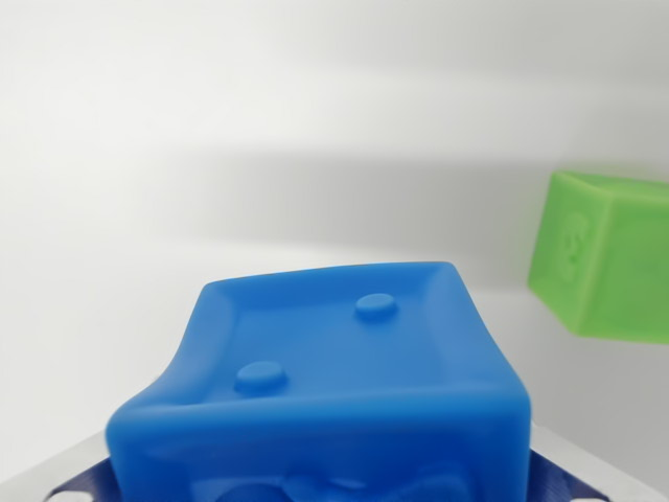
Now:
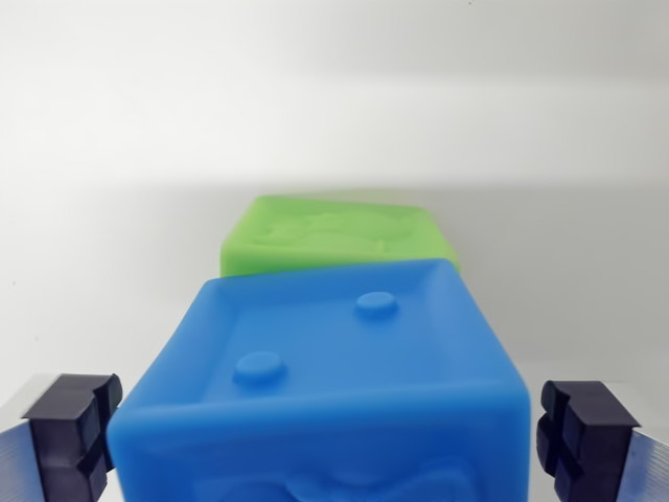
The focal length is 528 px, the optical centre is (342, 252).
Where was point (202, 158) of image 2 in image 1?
[523, 141]
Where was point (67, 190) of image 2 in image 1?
[425, 160]
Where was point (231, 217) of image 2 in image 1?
[535, 183]
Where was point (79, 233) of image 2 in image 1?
[427, 191]
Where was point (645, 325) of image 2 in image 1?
out of view
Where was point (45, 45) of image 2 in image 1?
[435, 60]
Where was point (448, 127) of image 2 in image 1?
out of view
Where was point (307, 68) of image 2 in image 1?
[609, 83]
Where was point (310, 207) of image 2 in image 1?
[600, 178]
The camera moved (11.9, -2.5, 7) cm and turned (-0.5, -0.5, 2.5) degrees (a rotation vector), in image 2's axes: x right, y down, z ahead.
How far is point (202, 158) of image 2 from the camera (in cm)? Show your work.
In image 1: (523, 141)
Lens distortion: small
Corrected for the turn = (523, 141) rotated by (0.5, 0.5, -2.5) degrees = (523, 128)
Parallax in x = 523 - 202 = 321 px
Pixels from centre = 523 - 342 = 181 px
Depth = (focal length · move right - pixels from centre · move ahead) / parallax = (528 · 11.9 - 181 · 7) / 321 = (6283.2 - 1267) / 321 = 5016.2 / 321 = 15.6 cm
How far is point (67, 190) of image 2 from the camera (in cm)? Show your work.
In image 1: (425, 160)
Lens distortion: small
Corrected for the turn = (425, 160) rotated by (0.5, 0.5, -2.5) degrees = (426, 151)
Parallax in x = 426 - 67 = 359 px
Pixels from centre = 426 - 342 = 84 px
Depth = (focal length · move right - pixels from centre · move ahead) / parallax = (528 · 11.9 - 84 · 7) / 359 = (6283.2 - 588) / 359 = 5695.2 / 359 = 15.9 cm
